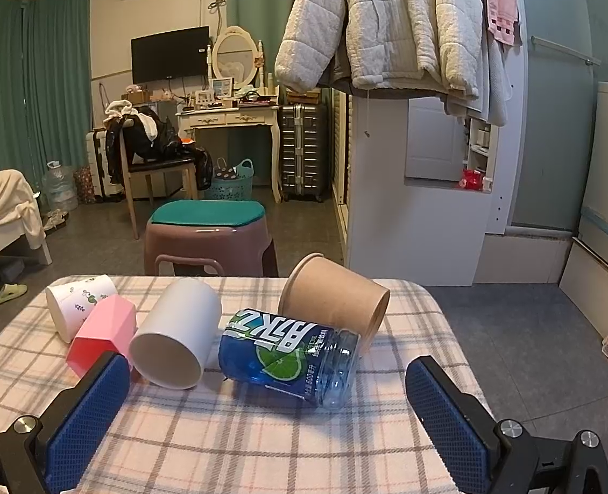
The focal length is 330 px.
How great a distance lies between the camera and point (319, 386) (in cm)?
23.9

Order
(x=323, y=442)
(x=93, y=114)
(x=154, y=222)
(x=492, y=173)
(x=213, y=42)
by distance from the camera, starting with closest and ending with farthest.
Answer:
(x=323, y=442) → (x=154, y=222) → (x=492, y=173) → (x=213, y=42) → (x=93, y=114)

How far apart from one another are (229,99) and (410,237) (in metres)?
1.72

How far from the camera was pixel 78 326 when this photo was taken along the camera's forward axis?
303 mm

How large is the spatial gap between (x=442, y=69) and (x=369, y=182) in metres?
0.52

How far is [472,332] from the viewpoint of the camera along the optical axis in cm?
113.5

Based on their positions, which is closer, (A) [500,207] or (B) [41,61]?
(A) [500,207]

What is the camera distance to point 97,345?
244 millimetres

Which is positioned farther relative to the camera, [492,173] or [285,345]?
[492,173]

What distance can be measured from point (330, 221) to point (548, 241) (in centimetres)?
133.6

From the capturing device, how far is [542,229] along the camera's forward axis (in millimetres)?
1334

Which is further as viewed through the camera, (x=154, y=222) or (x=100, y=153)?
(x=100, y=153)

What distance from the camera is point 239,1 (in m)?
2.18

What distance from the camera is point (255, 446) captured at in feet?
0.74

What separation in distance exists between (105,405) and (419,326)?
1.160 feet

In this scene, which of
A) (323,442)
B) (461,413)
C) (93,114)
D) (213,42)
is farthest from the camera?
(93,114)

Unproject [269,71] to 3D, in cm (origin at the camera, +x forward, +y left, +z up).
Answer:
(238.4, 24.7, 140.4)

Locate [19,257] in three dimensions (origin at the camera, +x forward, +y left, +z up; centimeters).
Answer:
(143.2, 168.1, -4.5)

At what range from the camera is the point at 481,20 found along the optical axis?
78.8cm

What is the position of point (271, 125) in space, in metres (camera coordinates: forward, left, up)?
(2.220, 0.212, 0.859)

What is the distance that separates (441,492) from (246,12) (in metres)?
3.00

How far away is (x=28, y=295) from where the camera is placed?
1.22 m

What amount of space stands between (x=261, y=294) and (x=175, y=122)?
7.777ft
